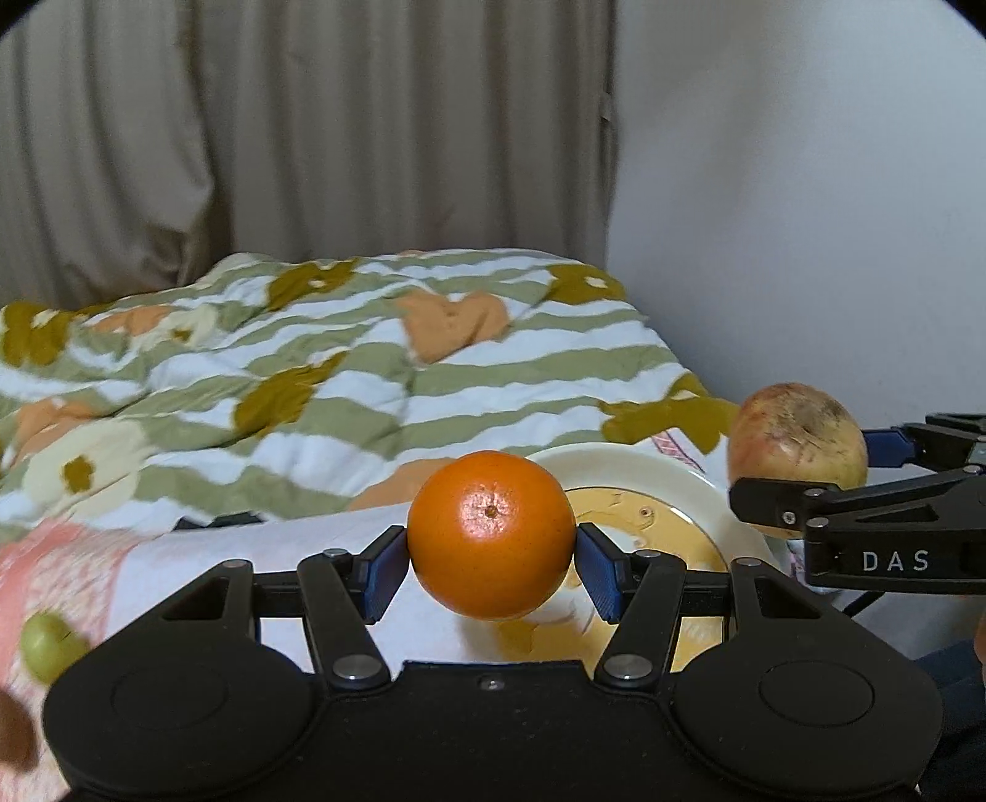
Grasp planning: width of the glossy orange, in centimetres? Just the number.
5
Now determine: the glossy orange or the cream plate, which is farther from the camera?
cream plate
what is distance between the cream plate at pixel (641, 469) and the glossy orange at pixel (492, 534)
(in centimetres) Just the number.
22
